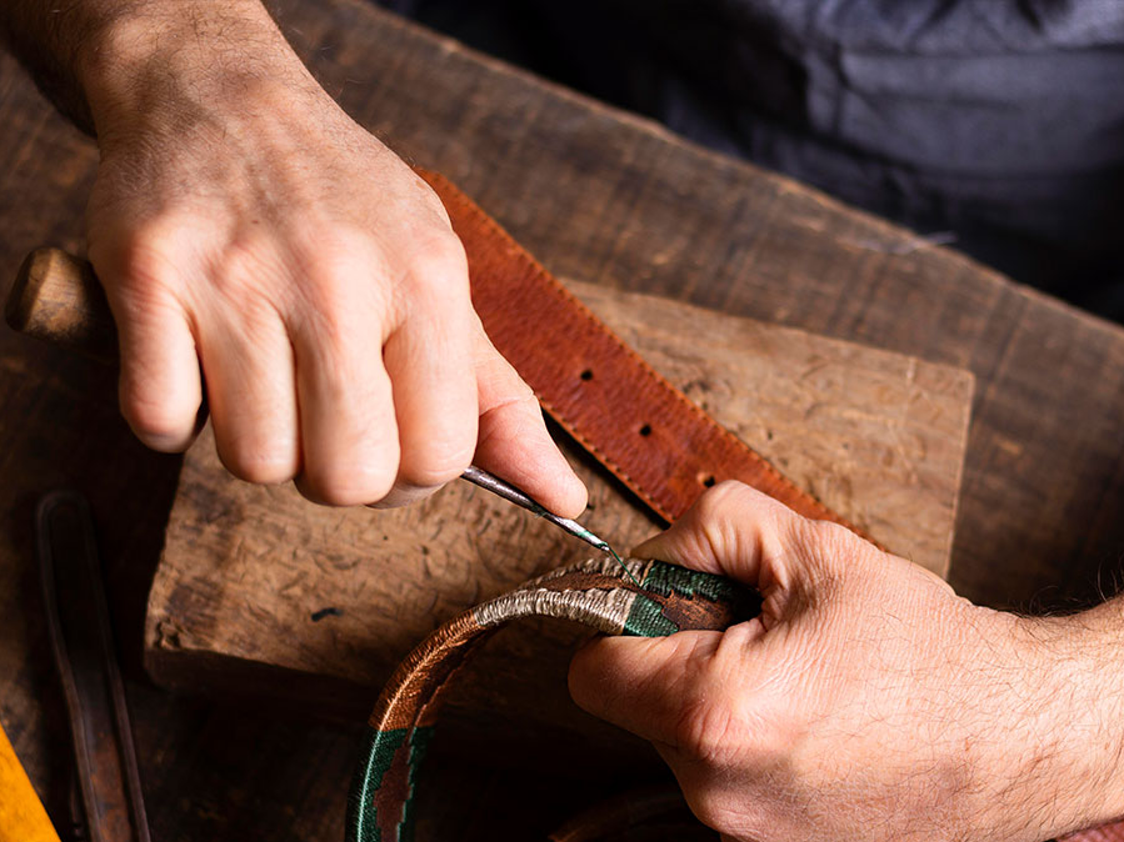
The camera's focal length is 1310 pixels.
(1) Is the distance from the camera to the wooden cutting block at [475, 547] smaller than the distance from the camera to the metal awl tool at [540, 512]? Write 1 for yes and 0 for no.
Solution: 0
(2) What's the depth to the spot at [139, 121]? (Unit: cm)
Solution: 31.4 centimetres.
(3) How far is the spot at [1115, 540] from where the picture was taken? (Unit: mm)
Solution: 429 millimetres.
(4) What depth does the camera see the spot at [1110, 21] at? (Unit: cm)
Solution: 44.2 centimetres.
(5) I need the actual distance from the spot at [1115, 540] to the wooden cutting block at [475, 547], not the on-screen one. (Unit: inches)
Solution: 8.3 inches.
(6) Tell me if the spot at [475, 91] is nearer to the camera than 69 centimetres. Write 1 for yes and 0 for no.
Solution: 1
